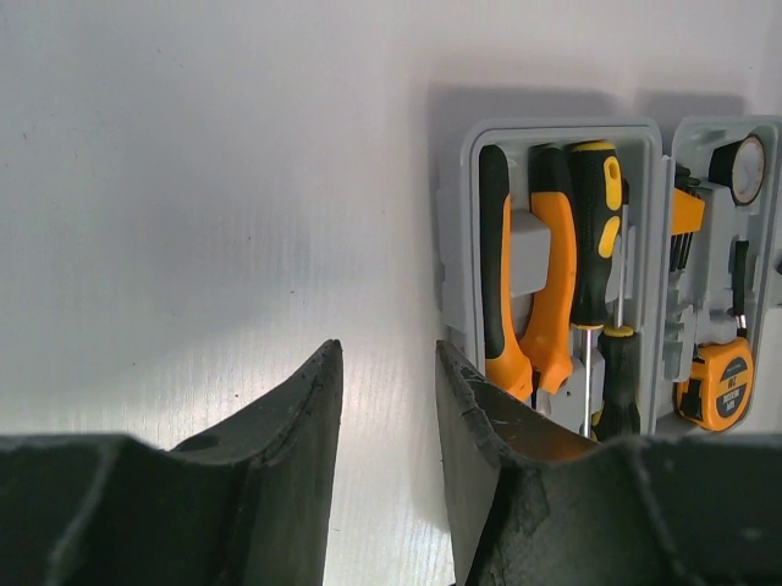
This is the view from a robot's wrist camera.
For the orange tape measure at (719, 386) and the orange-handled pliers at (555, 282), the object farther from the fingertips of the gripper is the orange tape measure.
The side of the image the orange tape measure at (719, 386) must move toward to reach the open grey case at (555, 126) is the left.
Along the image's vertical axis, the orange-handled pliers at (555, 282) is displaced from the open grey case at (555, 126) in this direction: down.
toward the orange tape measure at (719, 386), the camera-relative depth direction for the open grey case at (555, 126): farther
